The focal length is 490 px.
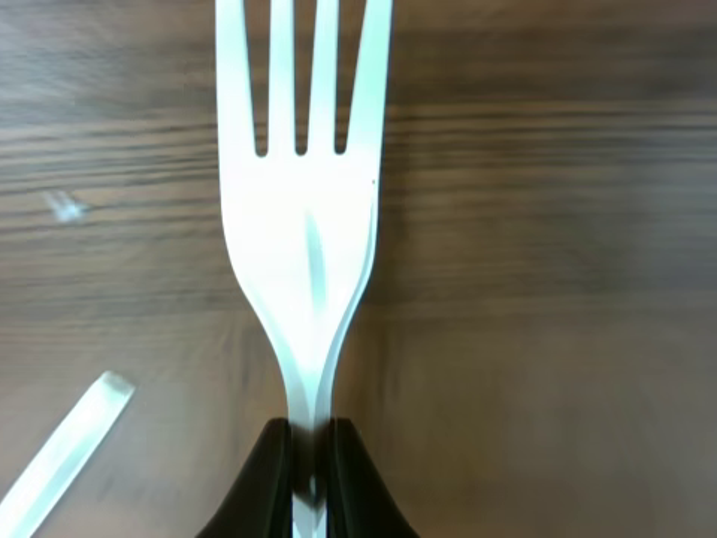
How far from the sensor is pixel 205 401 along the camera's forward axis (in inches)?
4.55

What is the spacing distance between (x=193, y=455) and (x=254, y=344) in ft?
0.115

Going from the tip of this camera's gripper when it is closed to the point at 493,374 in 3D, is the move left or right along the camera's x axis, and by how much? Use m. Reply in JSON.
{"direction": "right", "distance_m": 0.042}

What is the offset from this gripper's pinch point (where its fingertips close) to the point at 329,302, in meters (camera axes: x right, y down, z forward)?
(0.003, -0.027, 0.009)

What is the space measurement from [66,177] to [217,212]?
0.107 ft

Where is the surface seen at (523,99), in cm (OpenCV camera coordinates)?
(3.4, -3.5, 10.3)

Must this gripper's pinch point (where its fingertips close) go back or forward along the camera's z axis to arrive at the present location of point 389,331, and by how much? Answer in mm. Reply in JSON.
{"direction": "forward", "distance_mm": 20}

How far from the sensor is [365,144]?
101mm

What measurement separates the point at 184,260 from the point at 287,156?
0.033 m

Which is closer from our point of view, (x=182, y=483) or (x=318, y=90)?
(x=318, y=90)

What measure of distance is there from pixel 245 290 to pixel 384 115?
4.7 cm

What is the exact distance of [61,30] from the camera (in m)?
0.090

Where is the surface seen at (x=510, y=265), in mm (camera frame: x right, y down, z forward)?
(34, -1, 113)

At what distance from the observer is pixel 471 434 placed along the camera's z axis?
0.412 feet

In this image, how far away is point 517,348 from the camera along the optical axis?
0.120 meters

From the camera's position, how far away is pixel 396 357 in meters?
0.117

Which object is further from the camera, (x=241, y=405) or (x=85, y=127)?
(x=241, y=405)

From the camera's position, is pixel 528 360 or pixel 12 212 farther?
pixel 528 360

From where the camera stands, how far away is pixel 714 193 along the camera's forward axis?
11.3 centimetres

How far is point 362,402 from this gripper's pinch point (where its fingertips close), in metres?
0.027

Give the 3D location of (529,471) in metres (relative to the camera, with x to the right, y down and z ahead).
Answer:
(0.044, 0.053, 0.131)

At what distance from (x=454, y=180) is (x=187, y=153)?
0.187 ft

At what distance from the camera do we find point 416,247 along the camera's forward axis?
0.360 ft

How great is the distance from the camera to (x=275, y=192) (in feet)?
0.333

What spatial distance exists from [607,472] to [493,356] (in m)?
0.049
